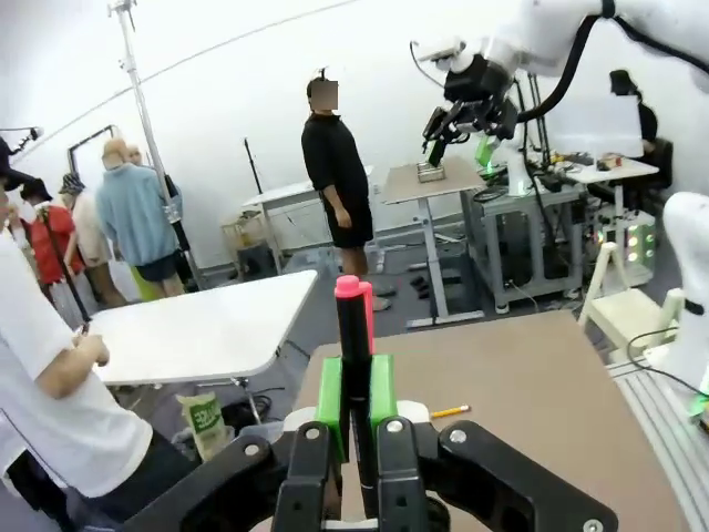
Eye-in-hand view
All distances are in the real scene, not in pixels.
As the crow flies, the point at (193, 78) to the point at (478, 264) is 3.58 meters.
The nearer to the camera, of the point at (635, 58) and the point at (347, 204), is the point at (347, 204).
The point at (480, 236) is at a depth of 2.91 meters.
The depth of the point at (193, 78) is 3.85 meters.
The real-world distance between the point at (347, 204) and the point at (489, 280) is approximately 1.05 meters.
